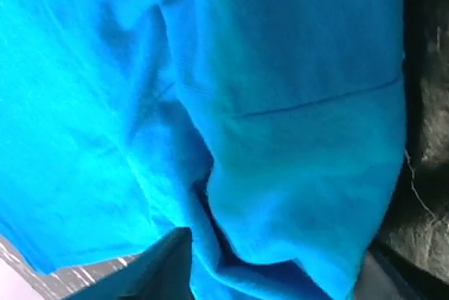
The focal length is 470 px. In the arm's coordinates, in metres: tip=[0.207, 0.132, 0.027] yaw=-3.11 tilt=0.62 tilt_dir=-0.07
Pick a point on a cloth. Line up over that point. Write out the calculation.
Cloth: at (126, 65)
Spot straight below the gripper: (269, 238)
Gap right in the image: about -0.054 m
Gap up in the image: about 0.044 m
Image right, in the arm's axes = (cos(yaw), sin(yaw)) = (cos(-3.11), sin(-3.11)) = (-1.000, -0.032)
Image up, in the arm's axes = (-sin(yaw), cos(yaw)) = (0.032, -1.000)
Move = gap right * image right + gap up * image up = -0.054 * (-1.000, -0.032) + 0.044 * (0.032, -1.000) = (0.055, -0.042) m
New position = tip + move = (0.207, 0.132) + (0.055, -0.042) = (0.262, 0.090) m
Distance to move = sqrt(0.055^2 + (-0.042)^2) = 0.069 m
Already lined up (within 0.02 m)? 0.069 >= 0.02, so no
